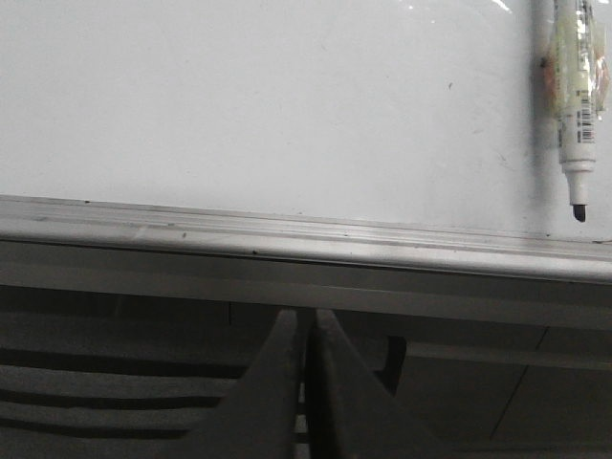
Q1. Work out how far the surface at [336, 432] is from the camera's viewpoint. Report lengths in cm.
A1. 6.7 cm

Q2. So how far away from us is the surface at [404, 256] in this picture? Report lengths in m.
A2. 0.223 m

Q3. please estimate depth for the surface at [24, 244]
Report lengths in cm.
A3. 22.5 cm

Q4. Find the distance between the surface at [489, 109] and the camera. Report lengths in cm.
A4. 22.8 cm

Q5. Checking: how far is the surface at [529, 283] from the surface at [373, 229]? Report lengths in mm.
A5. 78 mm

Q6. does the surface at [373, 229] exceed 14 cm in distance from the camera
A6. yes

